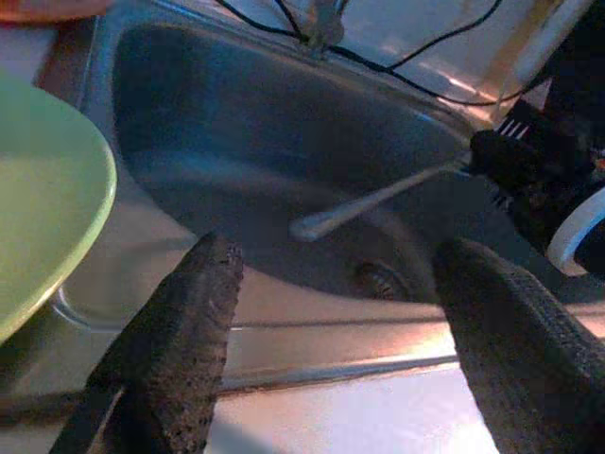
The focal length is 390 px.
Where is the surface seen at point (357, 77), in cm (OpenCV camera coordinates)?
(6.9, -19.7, 50.3)

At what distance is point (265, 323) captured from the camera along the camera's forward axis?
134 mm

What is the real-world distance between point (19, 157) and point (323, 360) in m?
0.127

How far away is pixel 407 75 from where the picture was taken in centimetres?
58.0

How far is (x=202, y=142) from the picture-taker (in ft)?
1.487

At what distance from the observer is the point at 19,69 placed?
194mm

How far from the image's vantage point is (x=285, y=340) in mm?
133

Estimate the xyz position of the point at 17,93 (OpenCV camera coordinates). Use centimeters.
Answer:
(-11.6, -5.4, 15.4)

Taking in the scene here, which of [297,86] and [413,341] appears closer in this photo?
[413,341]

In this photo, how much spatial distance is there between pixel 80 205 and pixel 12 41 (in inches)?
6.24

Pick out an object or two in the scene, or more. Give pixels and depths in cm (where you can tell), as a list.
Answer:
- fork (379, 196)
- drain (380, 278): 51.2 cm

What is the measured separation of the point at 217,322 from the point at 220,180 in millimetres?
418

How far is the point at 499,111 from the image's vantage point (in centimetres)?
60.2

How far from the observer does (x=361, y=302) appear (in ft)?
0.537

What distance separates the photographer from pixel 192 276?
0.078 meters

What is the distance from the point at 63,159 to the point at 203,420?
11.1cm

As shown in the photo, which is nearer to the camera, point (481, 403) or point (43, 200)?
point (481, 403)
